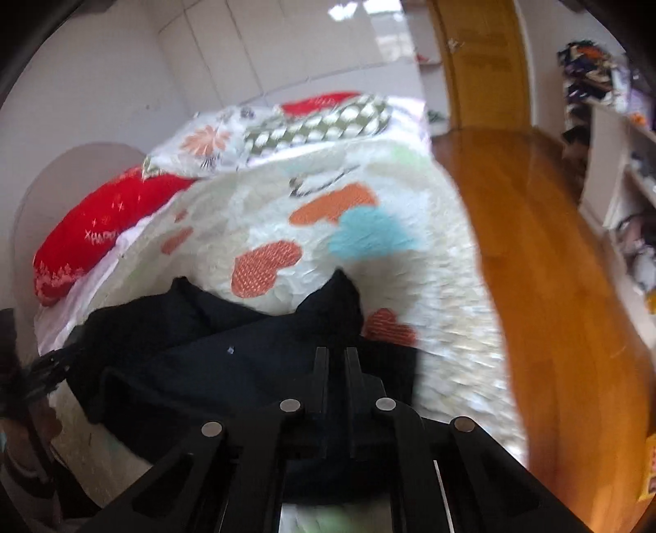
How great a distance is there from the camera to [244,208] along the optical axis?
43.9 cm

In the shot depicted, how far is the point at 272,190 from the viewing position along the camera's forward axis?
0.443 m

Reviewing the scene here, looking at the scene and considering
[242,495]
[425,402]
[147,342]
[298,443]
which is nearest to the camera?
[242,495]

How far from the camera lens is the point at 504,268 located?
0.790 meters

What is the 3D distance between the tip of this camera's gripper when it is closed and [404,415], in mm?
65

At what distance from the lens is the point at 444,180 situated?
438 mm

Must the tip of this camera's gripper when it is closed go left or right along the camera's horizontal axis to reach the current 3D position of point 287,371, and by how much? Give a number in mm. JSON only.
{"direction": "left", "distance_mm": 30}

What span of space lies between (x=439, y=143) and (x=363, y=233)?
6.879 feet

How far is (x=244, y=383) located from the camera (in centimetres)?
16.4

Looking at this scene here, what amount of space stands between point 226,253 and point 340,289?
206 mm

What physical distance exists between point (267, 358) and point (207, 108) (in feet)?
8.777

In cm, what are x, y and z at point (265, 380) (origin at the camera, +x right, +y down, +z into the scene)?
(-4.4, 6.2, 16.2)

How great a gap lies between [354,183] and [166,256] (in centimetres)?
37.6

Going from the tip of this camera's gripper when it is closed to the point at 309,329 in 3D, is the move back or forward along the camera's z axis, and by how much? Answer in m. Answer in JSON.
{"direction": "forward", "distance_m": 0.048}

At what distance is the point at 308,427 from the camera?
70mm

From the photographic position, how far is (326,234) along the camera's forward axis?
287mm

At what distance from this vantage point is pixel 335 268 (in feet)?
0.825

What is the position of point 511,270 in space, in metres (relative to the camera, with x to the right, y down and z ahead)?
(0.682, -0.074, 0.773)

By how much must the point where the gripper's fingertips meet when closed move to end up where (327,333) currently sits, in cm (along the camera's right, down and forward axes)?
(-0.3, -0.6, 4.7)

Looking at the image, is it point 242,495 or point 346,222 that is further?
point 346,222

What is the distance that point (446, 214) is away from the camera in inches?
13.13

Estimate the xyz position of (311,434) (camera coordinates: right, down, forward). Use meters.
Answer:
(-0.005, 0.043, 0.067)

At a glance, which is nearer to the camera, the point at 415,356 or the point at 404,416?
the point at 404,416

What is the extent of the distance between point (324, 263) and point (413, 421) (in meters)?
0.210

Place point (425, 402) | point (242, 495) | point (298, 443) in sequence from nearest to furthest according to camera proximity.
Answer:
point (242, 495) < point (298, 443) < point (425, 402)

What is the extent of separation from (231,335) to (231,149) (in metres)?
0.759

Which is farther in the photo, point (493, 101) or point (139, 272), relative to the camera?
point (493, 101)
